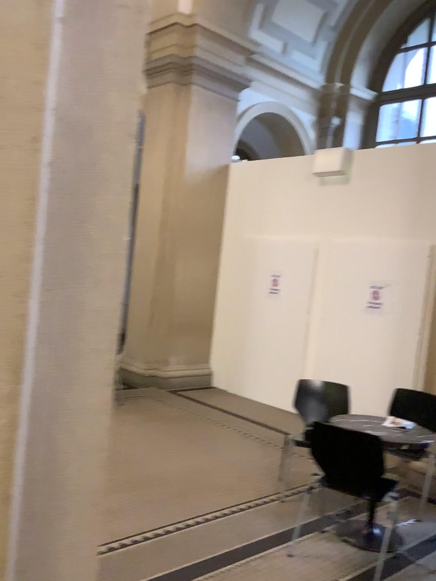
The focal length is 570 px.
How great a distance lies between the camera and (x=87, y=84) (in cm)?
123

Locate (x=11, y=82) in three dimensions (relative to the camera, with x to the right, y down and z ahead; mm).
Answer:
(-369, -373, 1033)

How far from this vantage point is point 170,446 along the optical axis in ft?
16.2

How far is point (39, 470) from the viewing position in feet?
4.14

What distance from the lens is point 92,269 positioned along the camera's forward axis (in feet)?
4.17

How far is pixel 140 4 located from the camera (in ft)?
4.12

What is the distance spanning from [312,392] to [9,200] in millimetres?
3757

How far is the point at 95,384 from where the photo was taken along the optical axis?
4.19ft

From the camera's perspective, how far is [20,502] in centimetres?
125

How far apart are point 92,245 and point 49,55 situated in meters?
0.40

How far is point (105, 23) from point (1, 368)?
2.48 ft

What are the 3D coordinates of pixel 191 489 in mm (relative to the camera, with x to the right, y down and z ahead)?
(-189, 1431, 4084)

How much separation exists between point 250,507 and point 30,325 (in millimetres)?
3084

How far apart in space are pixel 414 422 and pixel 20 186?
358 cm

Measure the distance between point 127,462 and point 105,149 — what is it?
366 centimetres

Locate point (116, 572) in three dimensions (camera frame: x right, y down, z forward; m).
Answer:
(-0.52, 1.44, 2.90)

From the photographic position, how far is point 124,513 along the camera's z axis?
3.59 metres

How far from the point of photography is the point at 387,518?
326 centimetres
